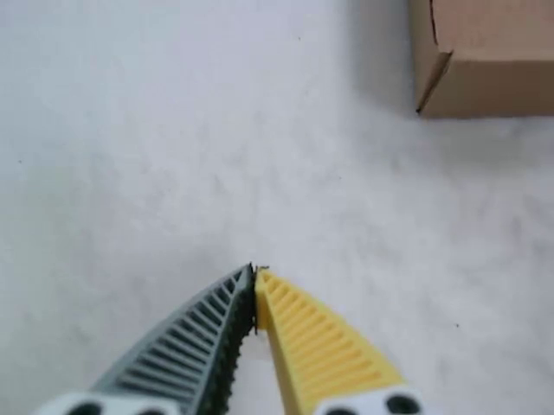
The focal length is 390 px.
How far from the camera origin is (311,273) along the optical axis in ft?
0.533

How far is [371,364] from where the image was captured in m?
0.089

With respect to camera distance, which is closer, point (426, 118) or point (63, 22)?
point (426, 118)

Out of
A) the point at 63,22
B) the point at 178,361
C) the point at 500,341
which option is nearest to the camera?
the point at 178,361

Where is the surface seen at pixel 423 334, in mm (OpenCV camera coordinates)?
(56, 49, 151)

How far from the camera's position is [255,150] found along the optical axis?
182mm

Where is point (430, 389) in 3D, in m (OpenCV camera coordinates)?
(0.056, 0.067, 0.146)

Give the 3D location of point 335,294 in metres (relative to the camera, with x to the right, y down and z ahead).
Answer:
(0.023, 0.035, 0.159)

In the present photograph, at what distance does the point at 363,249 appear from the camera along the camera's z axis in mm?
163

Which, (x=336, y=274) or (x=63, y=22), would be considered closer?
(x=336, y=274)

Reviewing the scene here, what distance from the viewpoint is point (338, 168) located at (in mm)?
175

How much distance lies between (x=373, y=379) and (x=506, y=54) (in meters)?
0.119

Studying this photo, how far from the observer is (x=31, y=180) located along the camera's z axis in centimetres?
18.9

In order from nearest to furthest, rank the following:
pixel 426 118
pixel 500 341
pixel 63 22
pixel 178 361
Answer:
pixel 178 361 → pixel 500 341 → pixel 426 118 → pixel 63 22

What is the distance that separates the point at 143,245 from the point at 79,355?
2.00 inches

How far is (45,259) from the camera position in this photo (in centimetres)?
17.6

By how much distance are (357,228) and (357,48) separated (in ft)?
0.300

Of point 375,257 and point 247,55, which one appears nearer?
point 375,257

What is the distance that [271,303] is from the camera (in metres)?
0.114

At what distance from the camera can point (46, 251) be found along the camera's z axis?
177mm

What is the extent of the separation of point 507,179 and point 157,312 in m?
0.158

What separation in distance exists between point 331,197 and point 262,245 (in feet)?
0.121

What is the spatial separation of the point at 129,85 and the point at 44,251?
0.296ft
